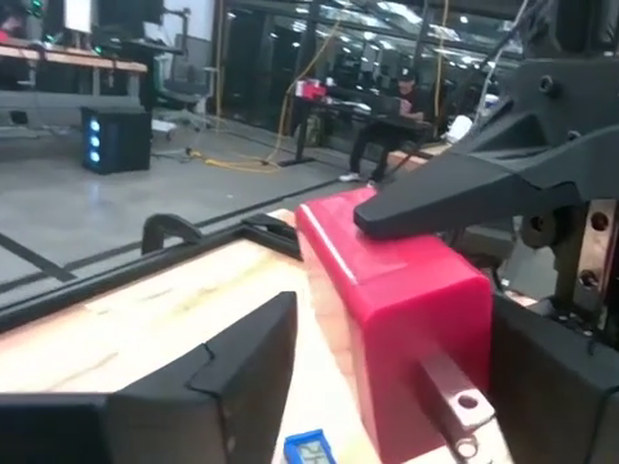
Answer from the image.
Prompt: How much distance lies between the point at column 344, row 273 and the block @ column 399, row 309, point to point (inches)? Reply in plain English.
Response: From the point at column 344, row 273 to the block @ column 399, row 309 it is 0.7 in.

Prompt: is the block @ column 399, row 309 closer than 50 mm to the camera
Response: Nope.

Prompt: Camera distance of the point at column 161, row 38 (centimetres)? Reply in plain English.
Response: The point at column 161, row 38 sits 433.9 cm from the camera.

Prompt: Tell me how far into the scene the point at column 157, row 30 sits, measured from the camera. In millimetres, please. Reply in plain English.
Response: The point at column 157, row 30 has a depth from the camera of 4216 mm.

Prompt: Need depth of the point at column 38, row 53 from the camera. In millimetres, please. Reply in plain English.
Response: Along the camera's viewing axis, the point at column 38, row 53 is 3007 mm out.

